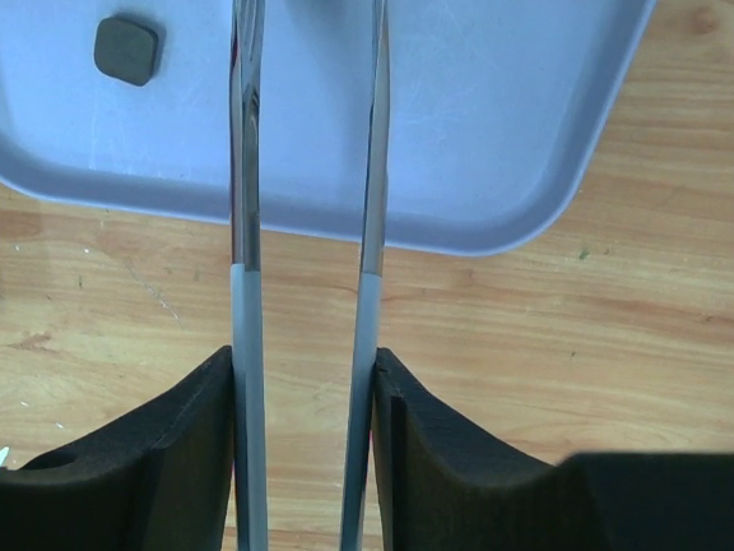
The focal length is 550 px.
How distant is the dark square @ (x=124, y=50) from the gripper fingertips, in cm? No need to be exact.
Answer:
The gap is 12 centimeters.
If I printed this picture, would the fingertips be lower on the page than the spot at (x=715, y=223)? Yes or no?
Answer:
Yes.
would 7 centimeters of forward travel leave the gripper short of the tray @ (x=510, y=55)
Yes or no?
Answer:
Yes
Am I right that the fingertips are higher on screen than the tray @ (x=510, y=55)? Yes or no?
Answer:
No.
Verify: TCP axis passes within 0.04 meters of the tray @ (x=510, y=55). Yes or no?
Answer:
No
